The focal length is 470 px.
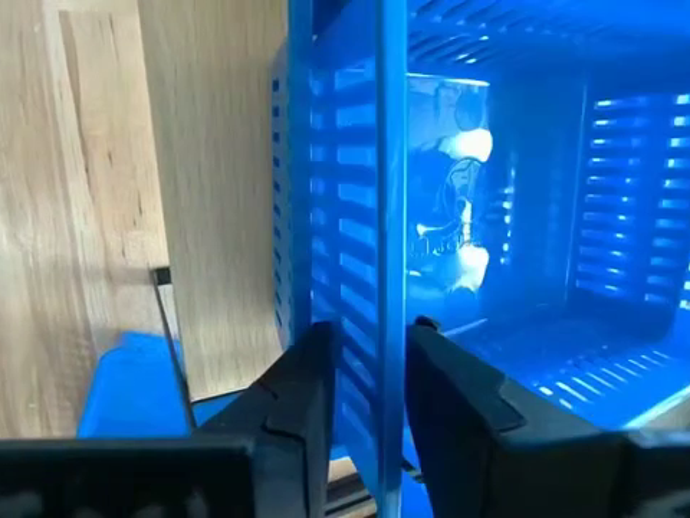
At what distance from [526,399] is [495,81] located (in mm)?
136

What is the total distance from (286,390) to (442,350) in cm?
3.3

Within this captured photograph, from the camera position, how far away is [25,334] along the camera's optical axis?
0.260m

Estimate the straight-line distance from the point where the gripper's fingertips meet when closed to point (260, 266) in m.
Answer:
0.061

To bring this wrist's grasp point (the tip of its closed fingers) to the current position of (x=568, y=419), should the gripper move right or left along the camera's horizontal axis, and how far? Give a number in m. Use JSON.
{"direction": "right", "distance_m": 0.024}

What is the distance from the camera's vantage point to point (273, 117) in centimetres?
13.9

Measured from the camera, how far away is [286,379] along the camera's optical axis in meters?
0.074

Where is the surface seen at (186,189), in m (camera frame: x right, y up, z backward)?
(-0.049, 0.021, -0.140)

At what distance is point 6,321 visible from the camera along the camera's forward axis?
0.833 ft

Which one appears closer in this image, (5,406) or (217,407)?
(217,407)

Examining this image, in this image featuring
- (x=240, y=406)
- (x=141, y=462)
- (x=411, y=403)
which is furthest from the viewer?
(x=411, y=403)

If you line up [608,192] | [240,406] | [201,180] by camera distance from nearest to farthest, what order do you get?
1. [240,406]
2. [201,180]
3. [608,192]

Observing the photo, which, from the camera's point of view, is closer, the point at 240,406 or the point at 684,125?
the point at 240,406

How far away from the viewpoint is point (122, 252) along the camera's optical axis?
273 mm

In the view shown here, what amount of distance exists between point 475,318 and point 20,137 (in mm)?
242

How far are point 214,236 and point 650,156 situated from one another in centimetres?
16.8

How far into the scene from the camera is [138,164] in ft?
0.865

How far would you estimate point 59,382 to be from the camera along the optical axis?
0.906ft

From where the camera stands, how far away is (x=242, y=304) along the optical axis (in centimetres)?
15.8

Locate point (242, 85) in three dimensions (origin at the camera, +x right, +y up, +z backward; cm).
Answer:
(-3.1, 5.2, -13.9)

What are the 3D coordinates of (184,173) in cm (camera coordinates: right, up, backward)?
(-4.9, 2.6, -13.9)

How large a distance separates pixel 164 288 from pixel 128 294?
0.022 m

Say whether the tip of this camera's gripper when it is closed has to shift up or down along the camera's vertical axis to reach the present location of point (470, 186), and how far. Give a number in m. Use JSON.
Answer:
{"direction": "up", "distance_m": 0.046}

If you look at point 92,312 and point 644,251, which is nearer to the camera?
point 644,251

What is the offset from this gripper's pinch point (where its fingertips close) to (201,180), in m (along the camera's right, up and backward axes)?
(-0.050, 0.043, -0.032)

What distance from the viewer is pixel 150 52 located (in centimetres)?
12.9
